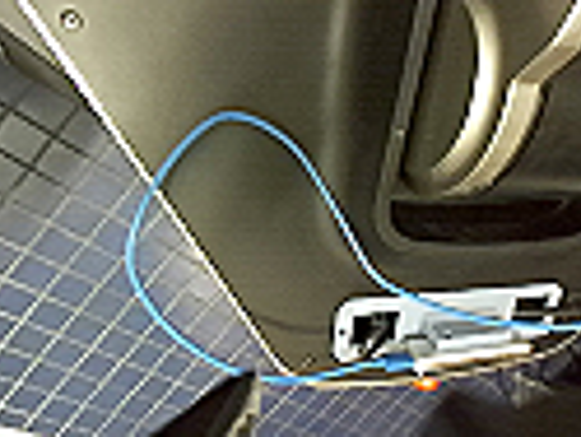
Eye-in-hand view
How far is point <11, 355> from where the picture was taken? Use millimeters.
634

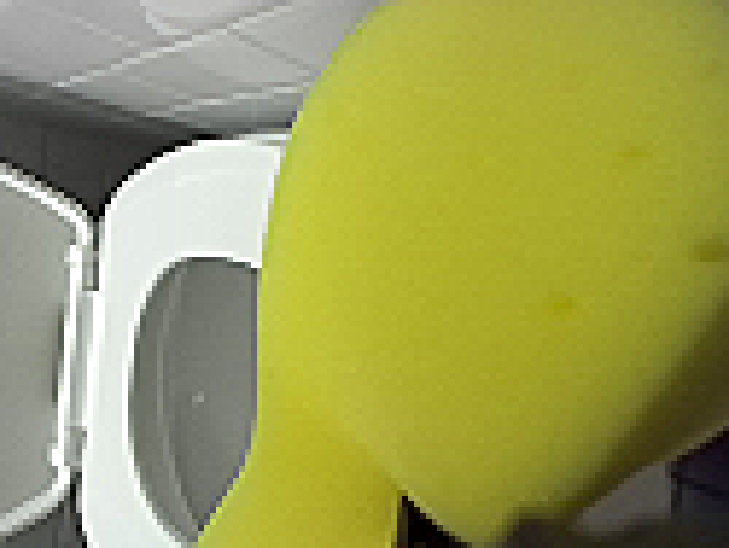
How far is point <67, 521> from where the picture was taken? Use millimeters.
797

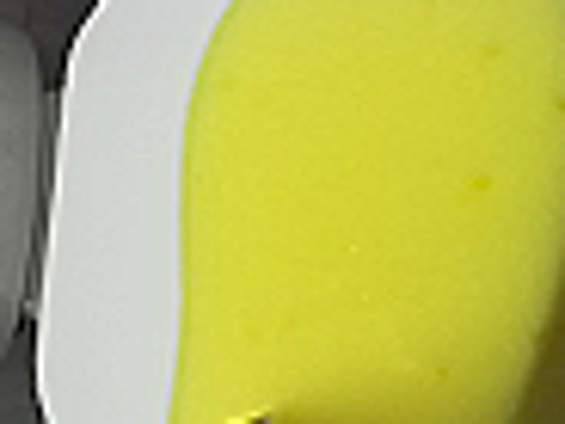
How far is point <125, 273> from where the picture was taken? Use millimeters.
337

